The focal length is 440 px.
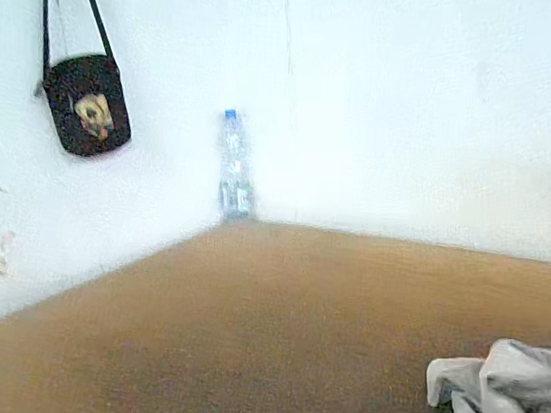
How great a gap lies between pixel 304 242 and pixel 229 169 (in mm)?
320

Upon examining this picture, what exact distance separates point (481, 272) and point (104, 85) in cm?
91.9

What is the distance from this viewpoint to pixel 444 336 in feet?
3.244

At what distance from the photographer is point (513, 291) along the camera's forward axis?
0.939 meters

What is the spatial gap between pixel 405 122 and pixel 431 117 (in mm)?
68

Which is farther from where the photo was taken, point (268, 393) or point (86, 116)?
point (268, 393)

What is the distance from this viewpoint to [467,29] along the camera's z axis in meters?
1.044

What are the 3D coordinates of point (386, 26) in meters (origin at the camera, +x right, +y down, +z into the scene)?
(0.280, -0.457, 1.134)

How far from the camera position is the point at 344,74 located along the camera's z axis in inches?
48.16

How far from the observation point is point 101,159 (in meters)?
1.088

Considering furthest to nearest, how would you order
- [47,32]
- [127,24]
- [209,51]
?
[209,51]
[127,24]
[47,32]

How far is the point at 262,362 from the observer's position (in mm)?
1076

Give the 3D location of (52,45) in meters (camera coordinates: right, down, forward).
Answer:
(-0.475, -0.343, 0.906)

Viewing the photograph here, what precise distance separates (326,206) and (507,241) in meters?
0.477

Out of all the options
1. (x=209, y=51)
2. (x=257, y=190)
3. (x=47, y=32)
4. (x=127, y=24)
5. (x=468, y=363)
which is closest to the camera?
(x=468, y=363)

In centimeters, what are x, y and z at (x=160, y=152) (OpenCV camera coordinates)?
(-31.7, -14.8, 119.2)

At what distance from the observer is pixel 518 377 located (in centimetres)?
43.7

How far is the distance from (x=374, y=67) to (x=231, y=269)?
2.146ft

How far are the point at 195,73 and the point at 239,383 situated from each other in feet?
2.631

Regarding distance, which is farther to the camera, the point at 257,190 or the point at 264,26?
the point at 257,190

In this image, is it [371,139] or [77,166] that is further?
[371,139]

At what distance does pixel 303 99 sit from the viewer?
4.148ft

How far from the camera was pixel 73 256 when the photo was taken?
1103 millimetres
